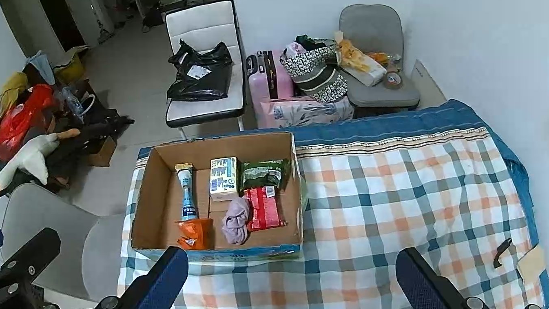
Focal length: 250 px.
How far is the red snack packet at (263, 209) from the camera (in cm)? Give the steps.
Real span ~ 9.2 cm
Endpoints: (260, 187), (267, 228)
Span in pixels = sqrt((267 - 260)**2 + (228 - 187)**2) = 42 px
Distance = focal length * real span / span in pixels = 250 * 9.2 / 42 = 54.8 cm
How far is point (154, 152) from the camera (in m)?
0.528
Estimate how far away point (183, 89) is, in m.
1.172
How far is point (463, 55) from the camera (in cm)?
75.8
